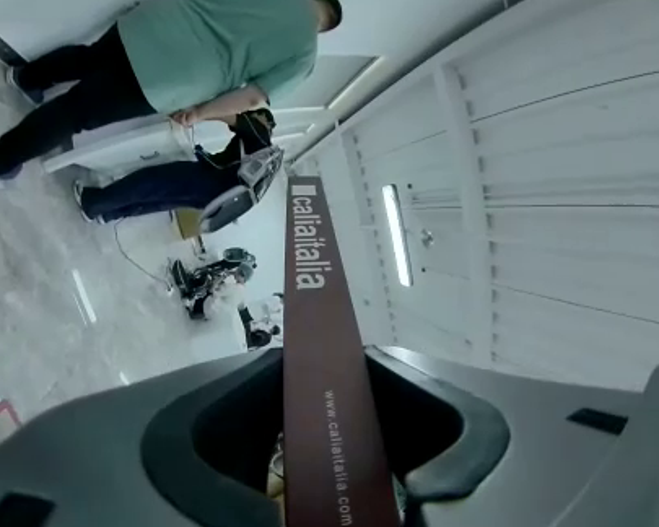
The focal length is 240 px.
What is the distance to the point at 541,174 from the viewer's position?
4.307 feet

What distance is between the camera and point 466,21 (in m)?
1.223

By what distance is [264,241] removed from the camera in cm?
557.1

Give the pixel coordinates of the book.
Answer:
[319, 379]

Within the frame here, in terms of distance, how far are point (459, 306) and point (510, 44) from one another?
241.0 centimetres

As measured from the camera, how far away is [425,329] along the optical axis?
3213mm

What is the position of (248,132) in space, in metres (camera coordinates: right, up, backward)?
(-0.536, 0.850, -1.416)

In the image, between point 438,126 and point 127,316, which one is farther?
point 438,126

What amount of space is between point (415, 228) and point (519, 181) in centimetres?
132.2

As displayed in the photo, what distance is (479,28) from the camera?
113.6 cm

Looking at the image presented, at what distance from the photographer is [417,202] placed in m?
2.552

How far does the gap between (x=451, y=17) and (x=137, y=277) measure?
3.237m

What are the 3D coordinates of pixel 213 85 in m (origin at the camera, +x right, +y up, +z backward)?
(-0.408, 0.616, -0.673)

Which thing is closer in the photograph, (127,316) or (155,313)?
(127,316)

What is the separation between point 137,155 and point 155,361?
4.972 feet

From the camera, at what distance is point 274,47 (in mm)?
664

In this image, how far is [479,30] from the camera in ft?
3.757

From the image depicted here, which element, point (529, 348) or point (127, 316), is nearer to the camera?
point (127, 316)
